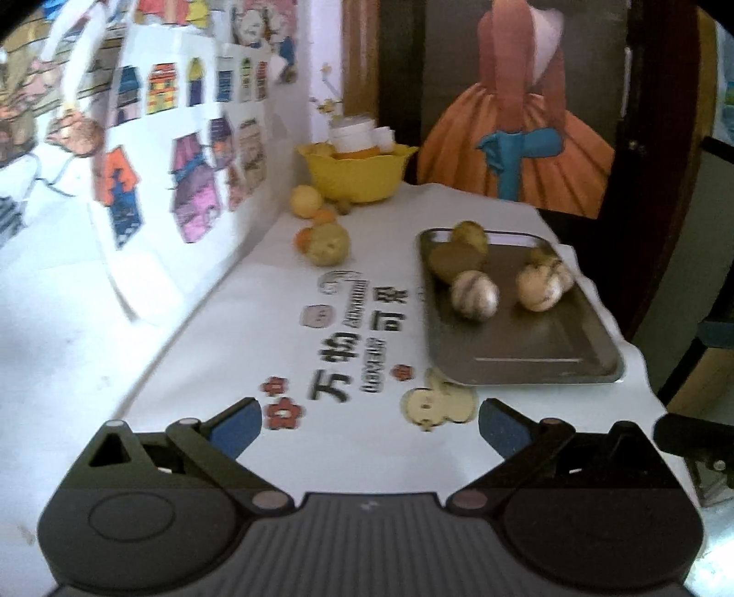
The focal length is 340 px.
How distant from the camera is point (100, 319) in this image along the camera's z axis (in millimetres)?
204

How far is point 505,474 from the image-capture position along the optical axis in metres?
0.068

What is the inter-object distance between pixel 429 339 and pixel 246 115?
36.2 cm

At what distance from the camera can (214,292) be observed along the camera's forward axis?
36.7 centimetres

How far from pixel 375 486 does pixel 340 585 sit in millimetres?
183

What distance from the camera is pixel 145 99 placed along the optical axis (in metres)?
0.190

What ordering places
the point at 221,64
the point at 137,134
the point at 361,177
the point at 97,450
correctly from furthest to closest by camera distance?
the point at 361,177
the point at 221,64
the point at 137,134
the point at 97,450

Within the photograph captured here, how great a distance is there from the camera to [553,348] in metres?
0.309

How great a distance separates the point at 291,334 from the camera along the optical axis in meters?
0.321

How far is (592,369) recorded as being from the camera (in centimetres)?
27.7

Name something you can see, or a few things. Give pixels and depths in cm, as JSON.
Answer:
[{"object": "metal tray", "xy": [523, 362], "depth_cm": 29.6}, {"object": "yellow bowl", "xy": [355, 177], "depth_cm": 53.4}, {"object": "white cloth", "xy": [293, 459], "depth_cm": 21.8}]

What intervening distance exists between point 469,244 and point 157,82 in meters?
0.372

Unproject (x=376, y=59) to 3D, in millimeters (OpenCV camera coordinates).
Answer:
(15, -531, 551)

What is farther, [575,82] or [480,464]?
[575,82]

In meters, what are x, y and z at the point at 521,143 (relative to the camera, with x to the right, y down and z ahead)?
(0.422, -0.486, 0.789)

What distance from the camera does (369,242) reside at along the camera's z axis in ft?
1.571

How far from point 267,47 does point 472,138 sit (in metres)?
0.624

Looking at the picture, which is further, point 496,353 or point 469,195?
point 469,195
